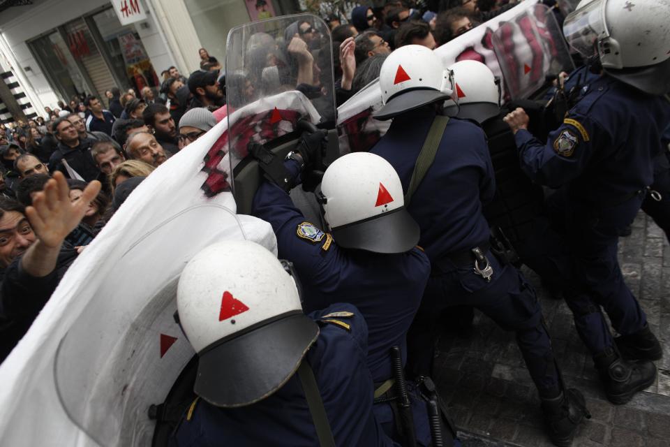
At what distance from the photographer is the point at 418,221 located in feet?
6.88

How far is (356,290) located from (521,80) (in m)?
2.69

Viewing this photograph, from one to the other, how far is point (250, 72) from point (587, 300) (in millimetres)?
2265

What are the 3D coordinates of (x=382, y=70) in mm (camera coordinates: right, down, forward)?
(259, -838, 2289)

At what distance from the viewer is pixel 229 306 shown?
3.76 feet

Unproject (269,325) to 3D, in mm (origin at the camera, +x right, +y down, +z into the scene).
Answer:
(-182, 285, 1159)

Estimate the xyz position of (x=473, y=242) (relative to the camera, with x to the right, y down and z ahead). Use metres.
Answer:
(0.70, 0.09, 2.11)

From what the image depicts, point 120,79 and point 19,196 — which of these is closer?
point 19,196

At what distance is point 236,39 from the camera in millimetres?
1889

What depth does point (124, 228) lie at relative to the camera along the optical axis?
1270 millimetres

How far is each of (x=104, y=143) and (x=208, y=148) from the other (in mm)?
2354

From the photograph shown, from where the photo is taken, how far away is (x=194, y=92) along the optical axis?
4.88 metres

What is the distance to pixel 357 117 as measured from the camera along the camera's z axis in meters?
2.85

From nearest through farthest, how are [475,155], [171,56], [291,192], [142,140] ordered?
[475,155], [291,192], [142,140], [171,56]

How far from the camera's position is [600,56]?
2057mm

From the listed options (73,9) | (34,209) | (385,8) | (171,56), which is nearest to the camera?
(34,209)

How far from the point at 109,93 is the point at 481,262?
1145 cm

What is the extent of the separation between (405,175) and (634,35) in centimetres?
120

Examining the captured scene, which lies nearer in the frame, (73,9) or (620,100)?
(620,100)

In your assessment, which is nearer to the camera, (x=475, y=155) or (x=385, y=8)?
(x=475, y=155)

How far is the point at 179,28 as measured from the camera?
36.4 ft

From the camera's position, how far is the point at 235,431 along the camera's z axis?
45.1 inches

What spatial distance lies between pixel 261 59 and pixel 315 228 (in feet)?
2.96
